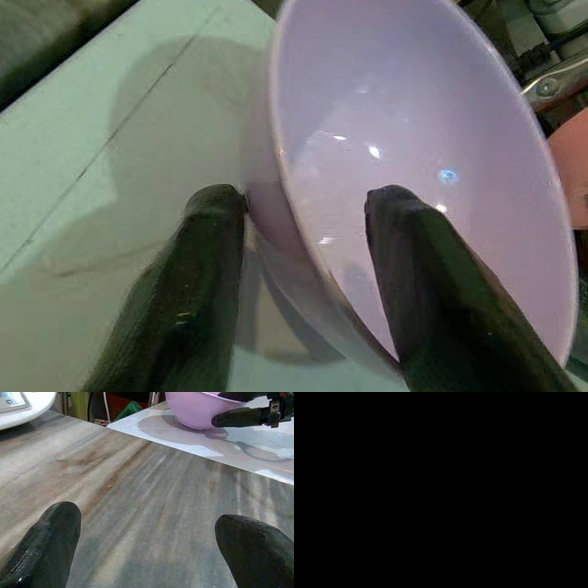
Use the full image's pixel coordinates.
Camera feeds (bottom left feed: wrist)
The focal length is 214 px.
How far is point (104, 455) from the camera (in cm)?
26.8
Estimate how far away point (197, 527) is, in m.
0.176
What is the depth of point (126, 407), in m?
0.588
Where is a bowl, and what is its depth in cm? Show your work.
Location: (196, 403)
Opposite edges: (167, 403), (244, 403)
Size in pixels = 244 - 167 = 77 px
Real size ≈ 11.4 cm
Distance from the camera = focal length * real size / size in pixels = 214 * 11.4 / 77 = 31.7 cm
